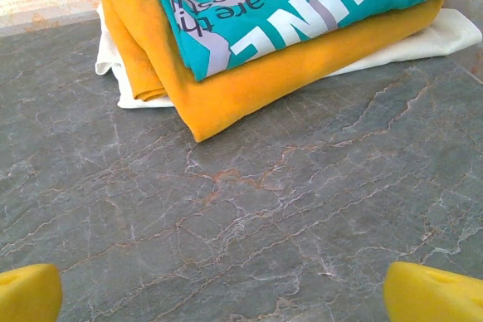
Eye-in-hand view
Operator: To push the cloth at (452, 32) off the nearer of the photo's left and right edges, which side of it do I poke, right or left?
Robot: left
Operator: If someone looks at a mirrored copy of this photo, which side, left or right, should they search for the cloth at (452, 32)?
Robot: left
